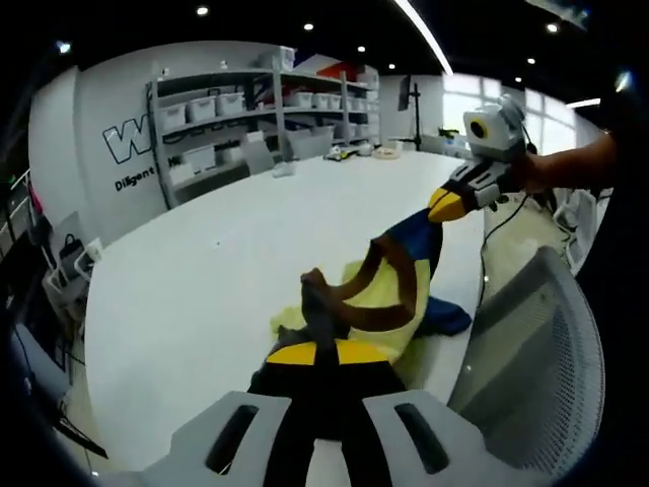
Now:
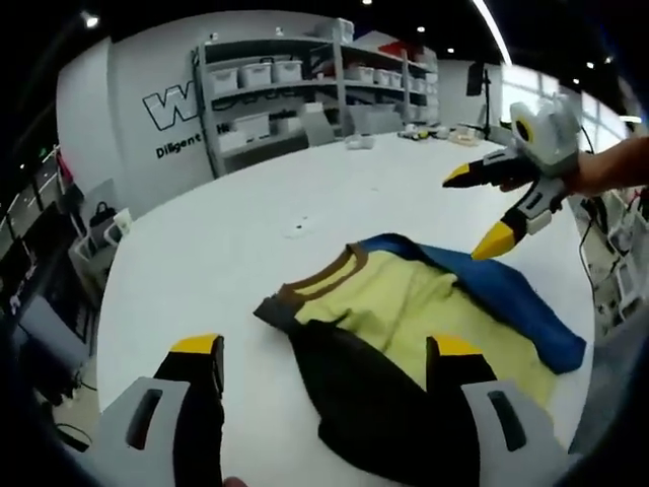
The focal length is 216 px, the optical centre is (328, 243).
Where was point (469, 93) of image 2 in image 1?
[399, 108]
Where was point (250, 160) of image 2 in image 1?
[199, 191]
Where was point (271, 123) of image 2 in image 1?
[216, 153]
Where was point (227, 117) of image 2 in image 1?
[177, 150]
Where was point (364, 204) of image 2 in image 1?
[267, 222]
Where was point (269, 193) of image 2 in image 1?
[203, 221]
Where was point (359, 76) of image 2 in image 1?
[298, 102]
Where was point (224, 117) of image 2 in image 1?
[174, 150]
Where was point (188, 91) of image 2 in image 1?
[142, 125]
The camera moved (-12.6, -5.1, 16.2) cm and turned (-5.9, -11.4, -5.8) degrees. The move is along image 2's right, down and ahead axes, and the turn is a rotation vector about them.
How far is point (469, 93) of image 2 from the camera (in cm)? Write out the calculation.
Match in image 1: (399, 108)
Lens distortion: too large to triangulate
Depth by eye: about 146.0 cm
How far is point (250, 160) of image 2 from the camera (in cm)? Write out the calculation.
Match in image 1: (199, 191)
Lens distortion: too large to triangulate
Depth by eye: about 225.7 cm
